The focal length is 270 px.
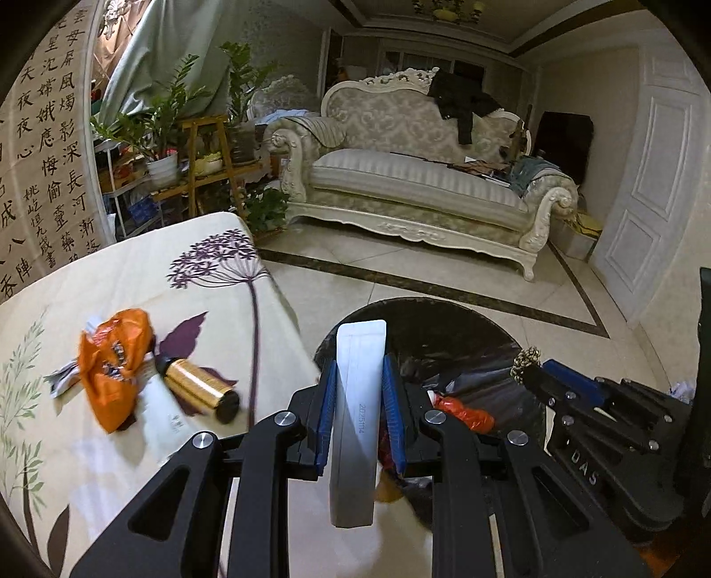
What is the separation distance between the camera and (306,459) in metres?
0.064

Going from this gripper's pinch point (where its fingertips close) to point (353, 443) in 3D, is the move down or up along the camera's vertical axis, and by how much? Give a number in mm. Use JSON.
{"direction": "down", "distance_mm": 23}

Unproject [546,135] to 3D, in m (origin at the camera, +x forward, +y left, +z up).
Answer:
(2.620, -2.624, 2.276)

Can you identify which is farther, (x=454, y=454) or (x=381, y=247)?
(x=381, y=247)

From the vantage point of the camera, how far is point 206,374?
0.151 meters

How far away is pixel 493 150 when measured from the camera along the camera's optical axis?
5.281ft

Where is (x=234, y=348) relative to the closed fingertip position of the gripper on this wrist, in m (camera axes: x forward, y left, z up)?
(0.058, 0.093, -0.003)

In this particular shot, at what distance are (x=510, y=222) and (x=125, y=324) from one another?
1611 mm

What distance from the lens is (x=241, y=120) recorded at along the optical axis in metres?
1.000

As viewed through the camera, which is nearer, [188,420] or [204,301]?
[188,420]

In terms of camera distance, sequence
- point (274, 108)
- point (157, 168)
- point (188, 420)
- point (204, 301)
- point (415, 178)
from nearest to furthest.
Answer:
1. point (188, 420)
2. point (204, 301)
3. point (157, 168)
4. point (415, 178)
5. point (274, 108)

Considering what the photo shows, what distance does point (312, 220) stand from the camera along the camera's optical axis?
1764 mm

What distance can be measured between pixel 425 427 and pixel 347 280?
49.35 inches

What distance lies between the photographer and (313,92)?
11.006 ft

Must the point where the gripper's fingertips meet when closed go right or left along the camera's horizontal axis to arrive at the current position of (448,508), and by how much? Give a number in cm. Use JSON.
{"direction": "right", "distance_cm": 2.0}

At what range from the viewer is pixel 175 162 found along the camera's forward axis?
34.22 inches

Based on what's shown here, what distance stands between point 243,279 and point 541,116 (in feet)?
15.383

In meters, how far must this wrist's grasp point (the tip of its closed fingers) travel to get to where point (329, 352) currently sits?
0.163

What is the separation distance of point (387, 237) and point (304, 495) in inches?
64.61

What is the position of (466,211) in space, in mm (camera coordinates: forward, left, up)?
(1338, -580, 467)

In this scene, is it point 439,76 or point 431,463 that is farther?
point 439,76

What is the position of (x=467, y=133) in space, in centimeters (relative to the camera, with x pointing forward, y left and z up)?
(156.3, -76.9, 117.2)

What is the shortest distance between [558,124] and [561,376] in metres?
4.097

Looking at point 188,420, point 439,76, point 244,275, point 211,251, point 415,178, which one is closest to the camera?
point 188,420

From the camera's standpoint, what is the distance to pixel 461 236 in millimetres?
1462

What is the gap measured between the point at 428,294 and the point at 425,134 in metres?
1.228

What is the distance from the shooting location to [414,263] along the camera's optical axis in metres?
1.485
